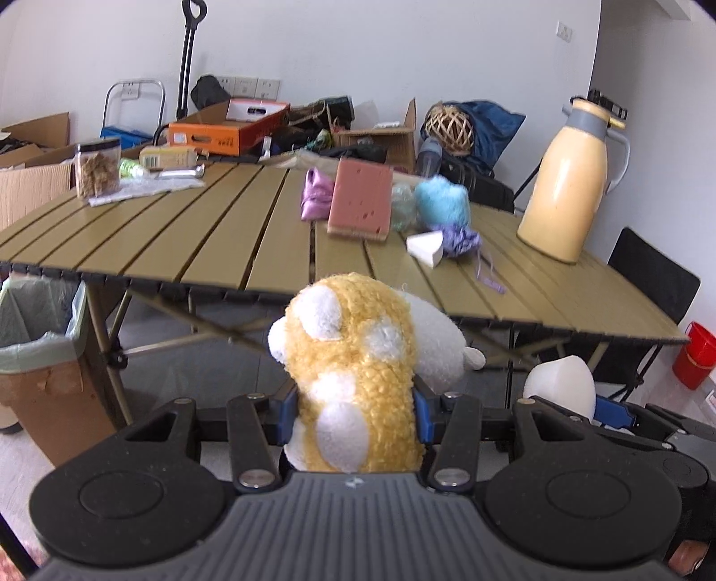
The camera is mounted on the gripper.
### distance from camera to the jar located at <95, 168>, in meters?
Around 0.382 m.

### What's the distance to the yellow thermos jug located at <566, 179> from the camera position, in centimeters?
Around 48.7 cm.

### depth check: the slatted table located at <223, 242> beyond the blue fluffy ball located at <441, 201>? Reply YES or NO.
NO.

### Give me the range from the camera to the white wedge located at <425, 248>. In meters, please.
Around 0.379 m.

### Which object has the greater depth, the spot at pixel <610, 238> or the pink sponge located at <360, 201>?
The spot at pixel <610, 238>.

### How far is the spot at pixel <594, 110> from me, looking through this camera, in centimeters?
Around 42.2 cm.

